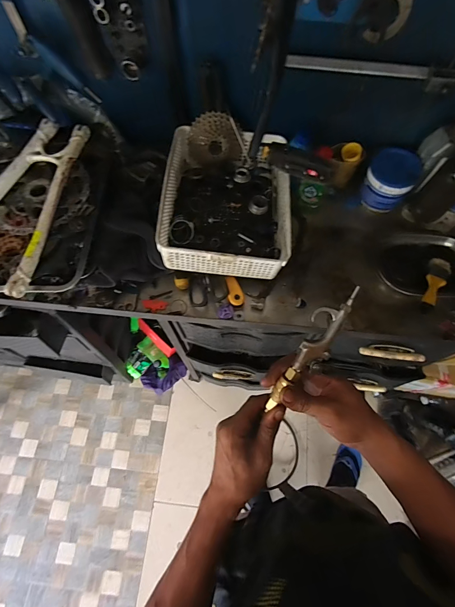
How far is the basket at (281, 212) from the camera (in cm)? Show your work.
Edges: (189, 126), (189, 272)
Actual size across the line of sight ~ 30.8 cm
Size in pixels = 272 - 126 = 146 px
Focal length ~ 320 px
Depth = focal length * actual size / size in pixels = 320 * 30.8 / 146 = 67.5 cm
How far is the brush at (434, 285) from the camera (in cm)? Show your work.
Edges: (435, 258), (425, 310)
Actual size across the line of sight ~ 10.7 cm
Size in pixels = sqrt((435 - 425)**2 + (310 - 258)**2) = 53 px
Depth = focal length * actual size / size in pixels = 320 * 10.7 / 53 = 64.6 cm
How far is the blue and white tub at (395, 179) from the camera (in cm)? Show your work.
Edges: (404, 149), (373, 211)
Actual size across the line of sight ~ 15.6 cm
Size in pixels = sqrt((404 - 373)**2 + (211 - 149)**2) = 69 px
Depth = focal length * actual size / size in pixels = 320 * 15.6 / 69 = 72.3 cm
